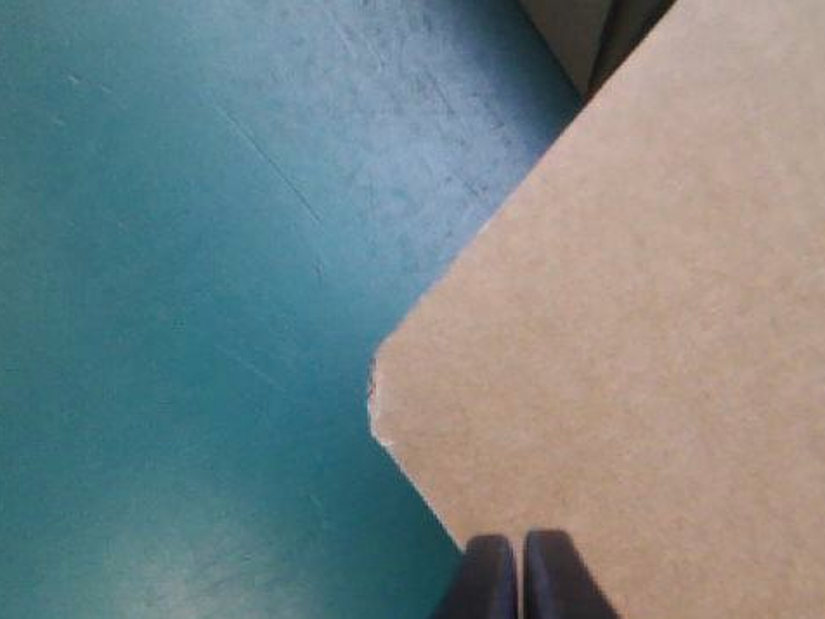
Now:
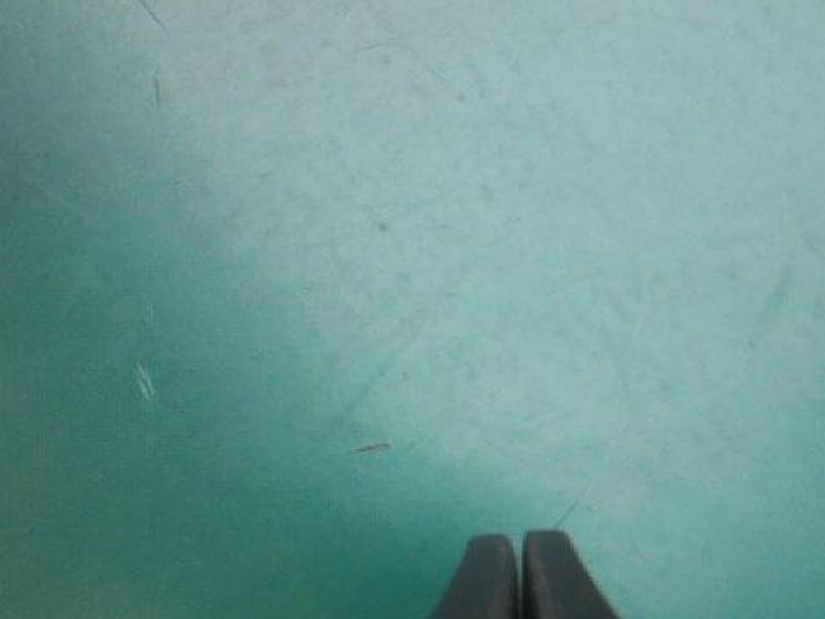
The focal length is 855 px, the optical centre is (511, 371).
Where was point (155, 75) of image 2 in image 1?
[319, 263]
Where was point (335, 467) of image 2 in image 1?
hidden
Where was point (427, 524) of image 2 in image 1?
out of view
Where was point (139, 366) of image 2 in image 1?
[316, 498]
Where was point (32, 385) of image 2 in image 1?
[239, 512]
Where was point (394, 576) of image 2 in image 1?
out of view
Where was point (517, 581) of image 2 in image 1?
on the gripper
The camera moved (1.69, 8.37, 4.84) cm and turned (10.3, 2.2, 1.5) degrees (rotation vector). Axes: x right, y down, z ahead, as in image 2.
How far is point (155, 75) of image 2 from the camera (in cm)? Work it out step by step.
Same point in image 1: (319, 263)
Lens distortion: small
Corrected for the turn = (319, 263) rotated by (-10.3, -2.2, -1.5) degrees = (285, 423)
Disparity in y = 423 − 75 = 348 px
Pixels from centre = 423 − 371 = 52 px
Depth = (focal length × move down − pixels from centre × move ahead) / disparity = (855 × 8.37 − 52 × 4.84) / 348 = (7156.35 − 251.68) / 348 = 6904.67 / 348 = 19.8 cm
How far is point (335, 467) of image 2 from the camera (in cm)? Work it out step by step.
Same point in image 1: hidden, so can't triangulate
Depth by eye ≈ 18.7 cm
